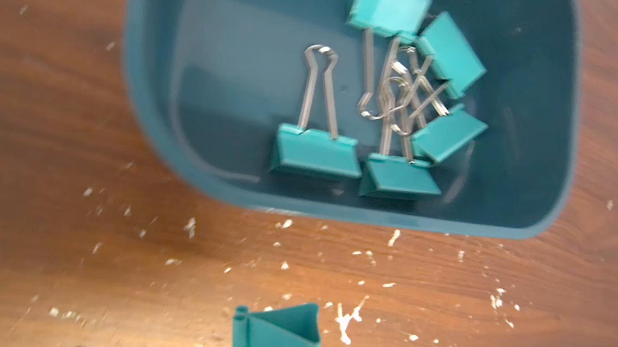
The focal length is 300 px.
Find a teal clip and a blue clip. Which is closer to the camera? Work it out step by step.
Teal clip: at (275, 337), depth ≈ 8.3 cm
Blue clip: at (443, 43), depth ≈ 21.3 cm
Compare the depths: 8.3 < 21.3
Answer: teal clip
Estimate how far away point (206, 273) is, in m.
0.173
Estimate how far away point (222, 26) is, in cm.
17.2
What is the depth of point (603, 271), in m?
0.316
